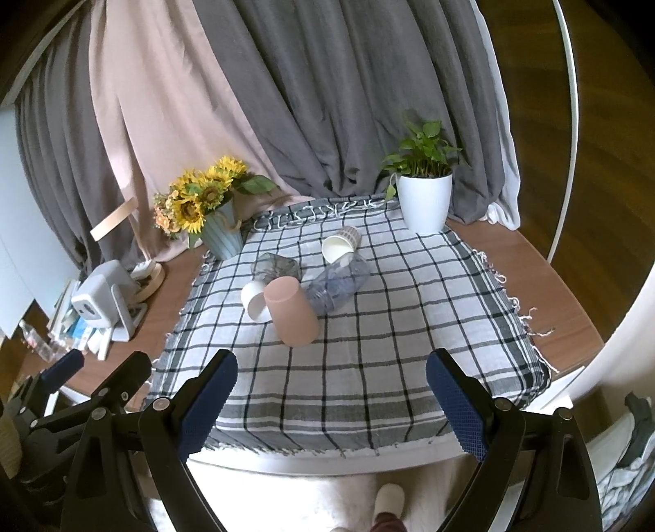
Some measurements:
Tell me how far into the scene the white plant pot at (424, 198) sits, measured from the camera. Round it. The camera sees the white plant pot at (424, 198) at a depth of 52 cm.
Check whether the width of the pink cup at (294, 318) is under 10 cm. yes
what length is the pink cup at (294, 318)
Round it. End to end, the pink cup at (294, 318) spans about 12 cm.
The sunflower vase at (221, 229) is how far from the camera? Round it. The camera's distance to the sunflower vase at (221, 229) comes out to 62 cm.
